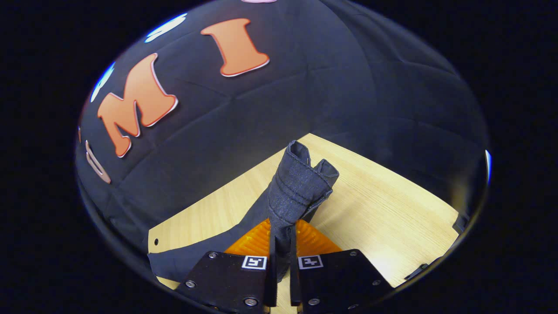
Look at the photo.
Tell me whether the spot at (294, 107) is closer to the camera than the spot at (310, 144). Reply YES or NO.

YES

I'm trying to figure out if the spot at (284, 99) or the spot at (223, 186) is closer to the camera. Which?

The spot at (284, 99), by the look of it.

Work out which of the spot at (286, 241) and the spot at (267, 182) is closer to the camera.

the spot at (286, 241)

Can you tell how far the spot at (194, 169) is from the camera?

Roughly 428 mm.

